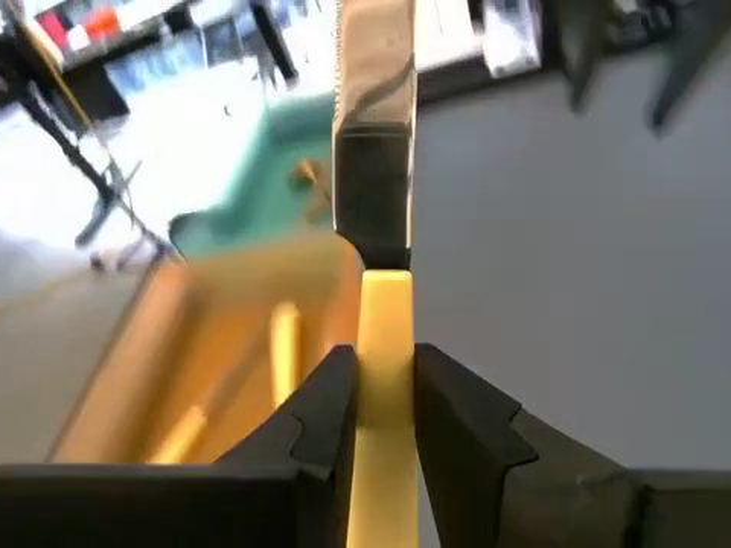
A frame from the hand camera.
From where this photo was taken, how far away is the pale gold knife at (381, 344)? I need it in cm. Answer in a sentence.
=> The pale gold knife at (381, 344) is at a depth of 10.0 cm.
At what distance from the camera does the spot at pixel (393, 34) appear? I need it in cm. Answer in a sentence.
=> From the viewpoint of this photo, the spot at pixel (393, 34) is 9.8 cm away.
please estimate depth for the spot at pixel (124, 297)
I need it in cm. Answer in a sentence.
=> The distance between the lens and the spot at pixel (124, 297) is 207.0 cm.
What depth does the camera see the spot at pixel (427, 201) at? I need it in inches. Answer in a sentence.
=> The spot at pixel (427, 201) is at a depth of 17.5 in.
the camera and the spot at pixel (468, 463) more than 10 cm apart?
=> No.
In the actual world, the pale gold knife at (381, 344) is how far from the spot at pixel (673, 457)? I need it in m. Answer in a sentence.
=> From the pale gold knife at (381, 344) to the spot at pixel (673, 457) it is 0.225 m.
